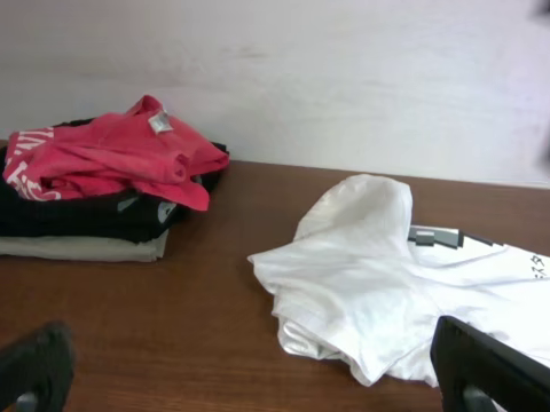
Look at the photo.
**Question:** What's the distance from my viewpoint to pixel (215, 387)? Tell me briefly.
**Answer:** About 26.8 centimeters.

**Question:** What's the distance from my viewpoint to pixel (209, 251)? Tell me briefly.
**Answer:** About 41.1 centimeters.

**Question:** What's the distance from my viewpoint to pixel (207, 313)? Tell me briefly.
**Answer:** About 33.1 centimeters.

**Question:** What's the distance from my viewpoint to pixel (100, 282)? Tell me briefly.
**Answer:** About 34.9 centimeters.

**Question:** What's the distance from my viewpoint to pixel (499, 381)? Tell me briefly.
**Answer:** About 7.3 centimeters.

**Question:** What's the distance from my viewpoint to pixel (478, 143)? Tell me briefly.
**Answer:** About 61.6 centimeters.

